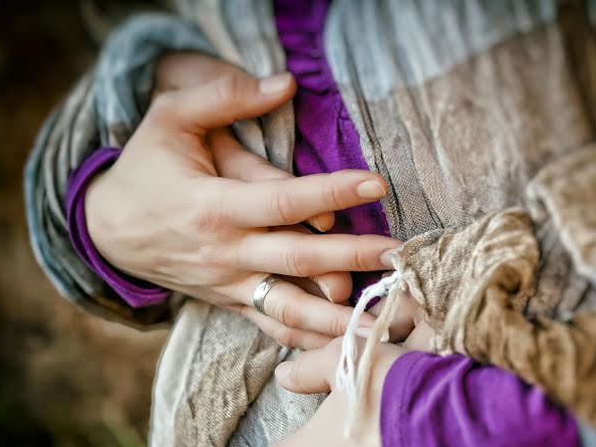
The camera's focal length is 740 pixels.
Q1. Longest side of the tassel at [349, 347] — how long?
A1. The longest visible dimension of the tassel at [349, 347] is 9cm.

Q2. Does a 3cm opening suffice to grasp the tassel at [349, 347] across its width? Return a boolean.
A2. true

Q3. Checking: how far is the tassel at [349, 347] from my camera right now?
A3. The photo places the tassel at [349, 347] at a depth of 38cm.

